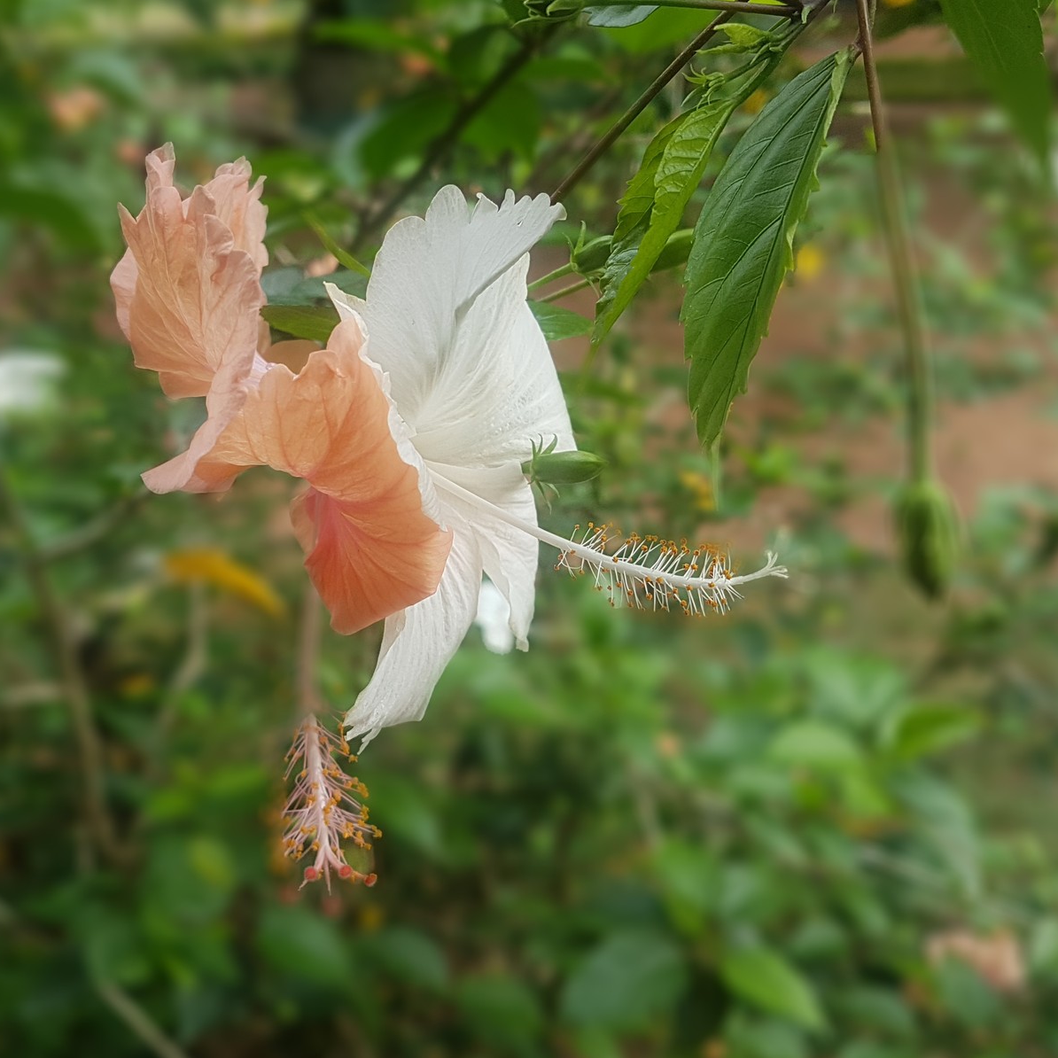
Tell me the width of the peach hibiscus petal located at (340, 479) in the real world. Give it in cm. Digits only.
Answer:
3.9
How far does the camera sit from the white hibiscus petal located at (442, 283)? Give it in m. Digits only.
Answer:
0.347
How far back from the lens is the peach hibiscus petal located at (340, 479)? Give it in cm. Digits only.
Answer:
33.1
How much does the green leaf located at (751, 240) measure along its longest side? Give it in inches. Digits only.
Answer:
3.2
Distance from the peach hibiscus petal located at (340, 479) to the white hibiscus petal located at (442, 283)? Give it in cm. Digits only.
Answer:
4.8
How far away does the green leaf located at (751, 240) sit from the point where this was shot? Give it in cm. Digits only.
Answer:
33.0
